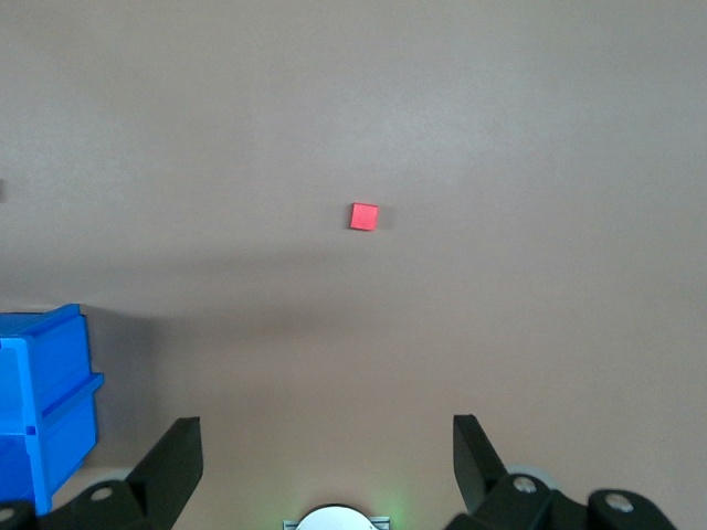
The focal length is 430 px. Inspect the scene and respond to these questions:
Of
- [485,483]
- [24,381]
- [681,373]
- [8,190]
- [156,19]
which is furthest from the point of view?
[681,373]

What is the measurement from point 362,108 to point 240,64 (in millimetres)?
184

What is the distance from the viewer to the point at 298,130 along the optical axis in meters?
0.620

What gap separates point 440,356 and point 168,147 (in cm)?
52.4

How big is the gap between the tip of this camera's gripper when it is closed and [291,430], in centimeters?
59.7

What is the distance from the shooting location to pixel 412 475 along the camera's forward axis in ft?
2.389

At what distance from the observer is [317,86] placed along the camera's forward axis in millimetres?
609

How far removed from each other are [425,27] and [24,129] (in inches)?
23.55

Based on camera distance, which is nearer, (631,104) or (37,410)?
(37,410)

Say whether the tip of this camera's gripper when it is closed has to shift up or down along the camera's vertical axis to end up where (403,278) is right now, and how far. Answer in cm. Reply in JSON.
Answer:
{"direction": "up", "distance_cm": 4.1}

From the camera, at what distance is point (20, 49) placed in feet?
1.966

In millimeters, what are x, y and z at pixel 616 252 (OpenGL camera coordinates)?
(402, 22, -654)

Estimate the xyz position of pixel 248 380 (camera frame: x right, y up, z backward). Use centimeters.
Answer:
(-17.7, -18.5, -69.6)

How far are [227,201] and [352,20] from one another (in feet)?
1.029

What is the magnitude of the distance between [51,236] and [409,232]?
54.9 cm

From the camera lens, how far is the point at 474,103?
0.612 meters

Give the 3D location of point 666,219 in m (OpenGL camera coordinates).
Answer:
(0.472, 0.072, -0.644)

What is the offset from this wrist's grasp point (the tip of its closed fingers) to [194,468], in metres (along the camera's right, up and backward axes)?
(-0.044, -0.009, 0.019)

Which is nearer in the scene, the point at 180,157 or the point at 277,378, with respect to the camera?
the point at 180,157

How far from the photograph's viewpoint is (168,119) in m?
0.617

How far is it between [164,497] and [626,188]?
2.344 feet

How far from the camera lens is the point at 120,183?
2.083 ft

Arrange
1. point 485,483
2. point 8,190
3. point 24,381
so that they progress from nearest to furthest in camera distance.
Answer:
point 485,483
point 24,381
point 8,190

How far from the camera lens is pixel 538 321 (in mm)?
676

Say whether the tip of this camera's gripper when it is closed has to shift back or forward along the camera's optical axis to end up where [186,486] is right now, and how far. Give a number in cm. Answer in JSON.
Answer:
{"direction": "back", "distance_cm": 2.9}

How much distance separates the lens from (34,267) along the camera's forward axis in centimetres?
65.9

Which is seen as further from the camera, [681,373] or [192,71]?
[681,373]
